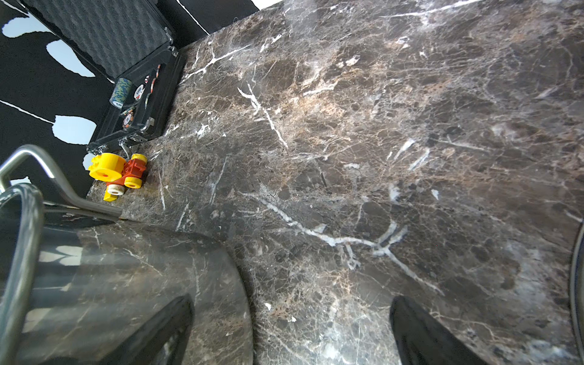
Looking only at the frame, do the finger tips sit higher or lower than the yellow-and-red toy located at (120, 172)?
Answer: The finger tips are lower in the frame.
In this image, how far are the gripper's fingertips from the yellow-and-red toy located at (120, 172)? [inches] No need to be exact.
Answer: The gap from the gripper tips to the yellow-and-red toy located at (120, 172) is around 17 inches.
